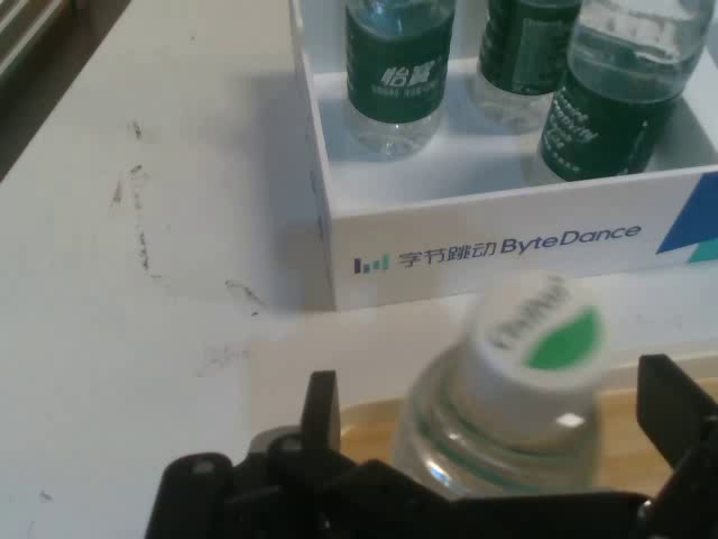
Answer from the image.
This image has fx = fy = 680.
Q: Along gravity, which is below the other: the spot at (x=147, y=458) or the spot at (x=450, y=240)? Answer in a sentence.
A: Of the spot at (x=147, y=458) and the spot at (x=450, y=240), the spot at (x=147, y=458) is lower.
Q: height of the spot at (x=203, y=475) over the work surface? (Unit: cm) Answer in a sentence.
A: Measured up from the work surface, the spot at (x=203, y=475) is at 19.7 centimetres.
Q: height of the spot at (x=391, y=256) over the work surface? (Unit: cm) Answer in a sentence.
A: Measured up from the work surface, the spot at (x=391, y=256) is at 4.4 centimetres.
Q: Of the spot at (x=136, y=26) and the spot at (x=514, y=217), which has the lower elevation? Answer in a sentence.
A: The one that's lower is the spot at (x=136, y=26).
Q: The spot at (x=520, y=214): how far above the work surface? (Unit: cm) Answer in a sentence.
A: The spot at (x=520, y=214) is 6.4 centimetres above the work surface.
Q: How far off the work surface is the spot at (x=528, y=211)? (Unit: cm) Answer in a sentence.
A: Relative to the work surface, the height of the spot at (x=528, y=211) is 6.5 centimetres.
